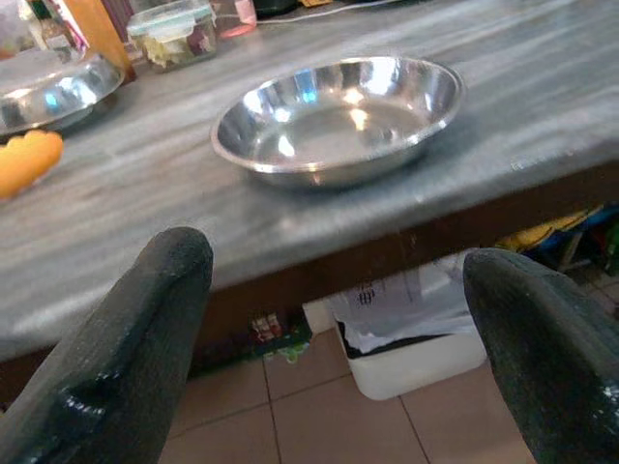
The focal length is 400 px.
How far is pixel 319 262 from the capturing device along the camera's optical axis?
0.21 meters

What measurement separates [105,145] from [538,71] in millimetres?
360

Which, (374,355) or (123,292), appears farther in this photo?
(374,355)

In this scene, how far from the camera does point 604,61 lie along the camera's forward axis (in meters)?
0.28

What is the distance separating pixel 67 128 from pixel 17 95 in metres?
0.05

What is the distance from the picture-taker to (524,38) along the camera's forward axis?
1.139 ft

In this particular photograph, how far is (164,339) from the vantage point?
0.229ft

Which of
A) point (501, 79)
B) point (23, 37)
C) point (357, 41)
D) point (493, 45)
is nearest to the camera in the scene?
point (501, 79)

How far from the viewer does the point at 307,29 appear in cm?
53.5

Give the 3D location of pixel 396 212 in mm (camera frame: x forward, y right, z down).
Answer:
(205, 43, -10)

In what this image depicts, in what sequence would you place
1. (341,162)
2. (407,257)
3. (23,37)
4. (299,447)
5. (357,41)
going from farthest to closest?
(299,447) → (23,37) → (357,41) → (407,257) → (341,162)

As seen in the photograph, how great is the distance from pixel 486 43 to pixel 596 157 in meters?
0.20

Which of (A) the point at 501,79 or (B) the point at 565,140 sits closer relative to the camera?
(B) the point at 565,140

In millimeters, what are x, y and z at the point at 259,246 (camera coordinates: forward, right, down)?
(202, -28, 8)

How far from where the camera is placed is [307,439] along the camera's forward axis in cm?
83.1

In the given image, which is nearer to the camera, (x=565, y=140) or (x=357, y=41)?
(x=565, y=140)

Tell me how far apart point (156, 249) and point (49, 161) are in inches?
12.07

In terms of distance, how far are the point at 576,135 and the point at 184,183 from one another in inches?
9.47

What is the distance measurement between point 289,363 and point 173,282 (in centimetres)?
95.3

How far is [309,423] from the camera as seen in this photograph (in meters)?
0.85

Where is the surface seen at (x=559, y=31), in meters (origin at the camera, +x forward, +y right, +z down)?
(0.343, 0.215, -0.175)

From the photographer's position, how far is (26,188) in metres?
0.31

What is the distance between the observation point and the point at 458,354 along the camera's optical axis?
0.79 metres
